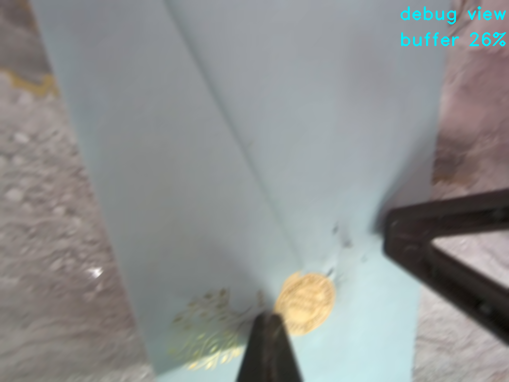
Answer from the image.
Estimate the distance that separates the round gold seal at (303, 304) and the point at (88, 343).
~7.1 centimeters
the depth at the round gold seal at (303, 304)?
~10.2 centimeters
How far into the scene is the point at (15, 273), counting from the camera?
~7.3 centimeters
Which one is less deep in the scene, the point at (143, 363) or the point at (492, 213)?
The point at (492, 213)
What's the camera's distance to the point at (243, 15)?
~6.6 centimeters
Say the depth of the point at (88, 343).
~8.5 centimeters
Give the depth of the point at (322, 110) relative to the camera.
~7.9 centimeters
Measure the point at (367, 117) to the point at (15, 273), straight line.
~10.9 centimeters
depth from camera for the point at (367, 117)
~8.4 centimeters
